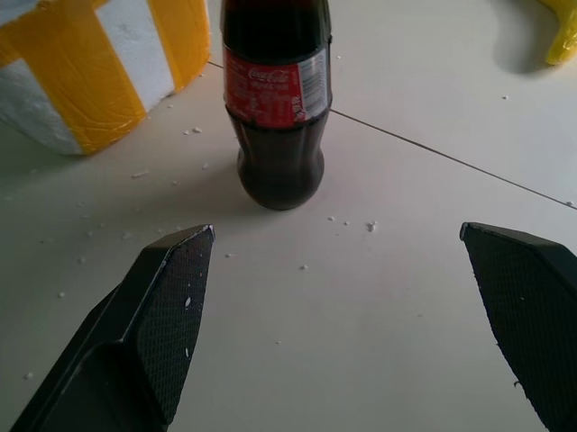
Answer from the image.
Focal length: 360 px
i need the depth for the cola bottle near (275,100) I'd estimate 15.8 cm.
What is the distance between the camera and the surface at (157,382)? Its depth is about 6.4 cm.
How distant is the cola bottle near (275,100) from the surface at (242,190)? I get 9.6 cm.
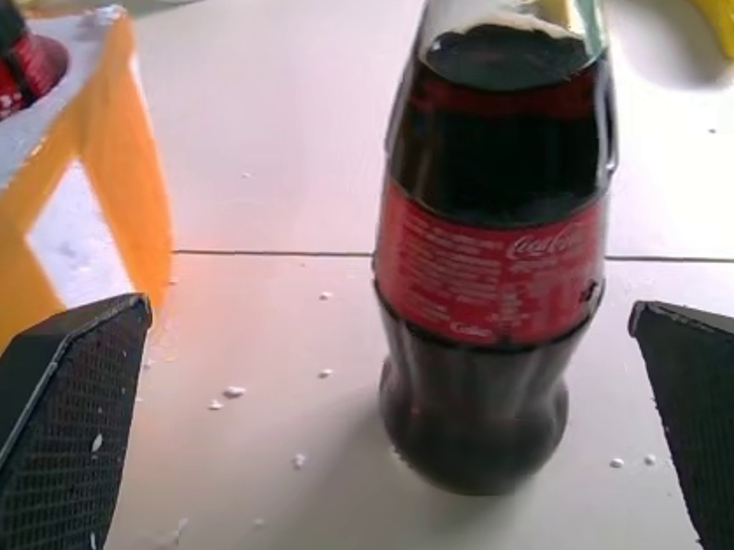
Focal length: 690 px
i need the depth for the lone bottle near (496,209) I'd estimate 14.1 cm.
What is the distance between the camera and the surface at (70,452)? Its depth is about 6.9 cm.
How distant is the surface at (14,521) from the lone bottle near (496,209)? I get 10.7 cm.
